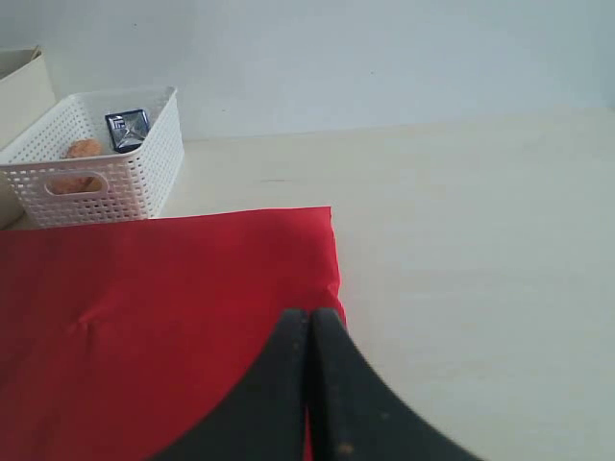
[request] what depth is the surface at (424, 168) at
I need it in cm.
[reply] It's about 56.8 cm away.
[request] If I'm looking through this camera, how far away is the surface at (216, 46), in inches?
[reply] Its depth is about 24.5 in.
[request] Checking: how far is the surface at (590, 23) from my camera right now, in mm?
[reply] It's 610 mm away.
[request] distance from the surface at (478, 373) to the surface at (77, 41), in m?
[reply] Approximately 0.607 m.
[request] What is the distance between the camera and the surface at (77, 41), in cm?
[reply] The camera is 62.1 cm from the surface at (77, 41).
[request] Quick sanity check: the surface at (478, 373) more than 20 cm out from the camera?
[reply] yes
